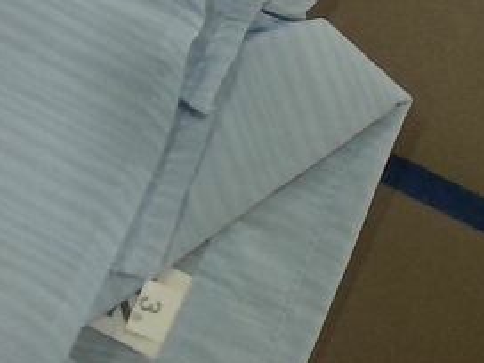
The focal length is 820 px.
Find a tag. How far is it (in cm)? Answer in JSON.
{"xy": [139, 321], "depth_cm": 24.0}
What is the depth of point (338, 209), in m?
0.246
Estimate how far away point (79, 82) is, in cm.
24.8
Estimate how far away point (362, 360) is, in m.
0.243
